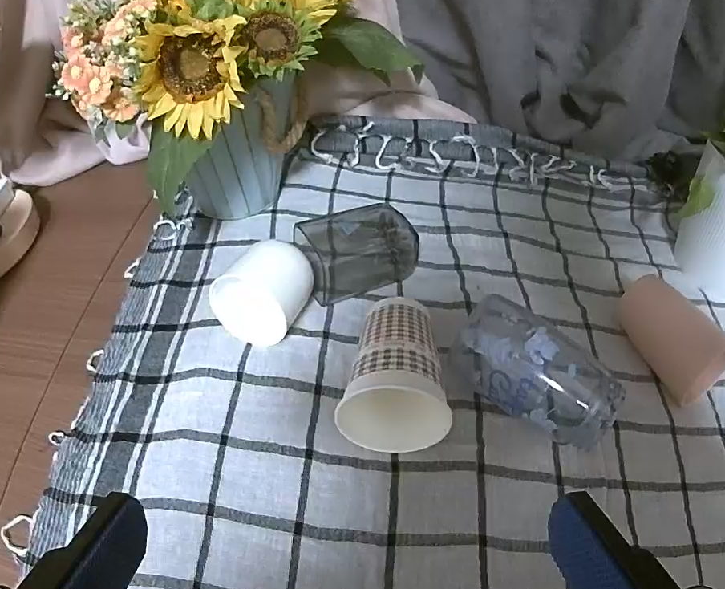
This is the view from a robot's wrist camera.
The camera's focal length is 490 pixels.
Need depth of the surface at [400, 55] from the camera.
0.474 m

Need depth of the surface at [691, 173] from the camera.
0.545 m

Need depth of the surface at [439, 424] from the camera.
0.307 m

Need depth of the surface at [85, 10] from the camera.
0.298 m

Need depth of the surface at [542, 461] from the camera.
0.329 m

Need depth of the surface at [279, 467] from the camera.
0.320 m

